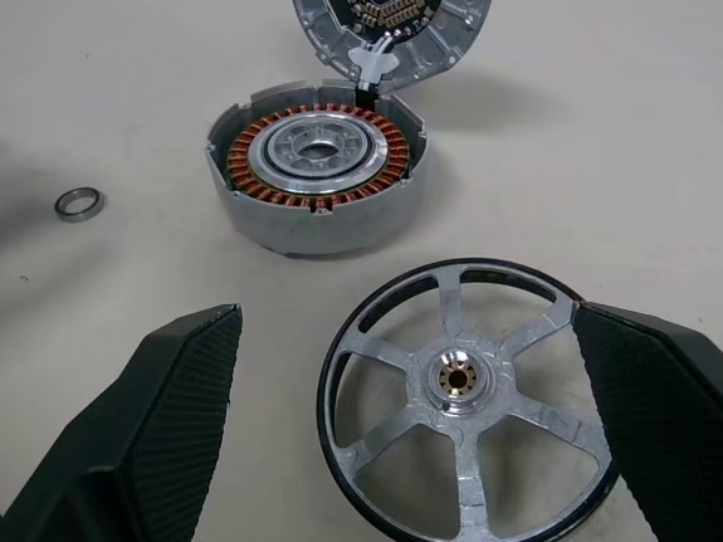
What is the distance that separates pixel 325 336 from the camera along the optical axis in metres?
0.18

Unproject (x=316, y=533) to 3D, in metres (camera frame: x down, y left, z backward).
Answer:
(0.071, 0.012, -0.134)

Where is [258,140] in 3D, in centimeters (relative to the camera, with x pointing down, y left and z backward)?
(-5.8, 4.5, -21.7)

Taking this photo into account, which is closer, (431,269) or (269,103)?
(431,269)

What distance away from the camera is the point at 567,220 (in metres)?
0.22

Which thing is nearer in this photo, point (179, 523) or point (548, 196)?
point (179, 523)

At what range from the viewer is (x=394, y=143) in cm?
21.8

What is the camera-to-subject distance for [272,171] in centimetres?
20.2

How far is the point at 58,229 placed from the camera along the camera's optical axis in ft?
0.70

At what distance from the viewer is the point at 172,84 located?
29.5cm

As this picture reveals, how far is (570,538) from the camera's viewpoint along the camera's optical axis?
0.14 meters

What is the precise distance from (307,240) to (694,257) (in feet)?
0.51

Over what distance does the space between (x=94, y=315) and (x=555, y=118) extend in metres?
0.24

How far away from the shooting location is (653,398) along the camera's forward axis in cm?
7.7

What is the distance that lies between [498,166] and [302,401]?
0.495 feet

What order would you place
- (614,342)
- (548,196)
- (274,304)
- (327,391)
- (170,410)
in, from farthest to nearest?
(548,196)
(274,304)
(327,391)
(614,342)
(170,410)

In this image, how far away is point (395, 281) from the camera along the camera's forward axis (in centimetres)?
16.0

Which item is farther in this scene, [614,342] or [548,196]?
[548,196]

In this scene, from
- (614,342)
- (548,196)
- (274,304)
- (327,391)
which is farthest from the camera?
(548,196)

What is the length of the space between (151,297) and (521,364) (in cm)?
13.8

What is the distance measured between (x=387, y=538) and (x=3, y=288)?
0.17 meters

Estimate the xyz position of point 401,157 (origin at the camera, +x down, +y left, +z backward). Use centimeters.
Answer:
(-4.8, -1.7, -21.1)

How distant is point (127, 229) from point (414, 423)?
15.4 centimetres
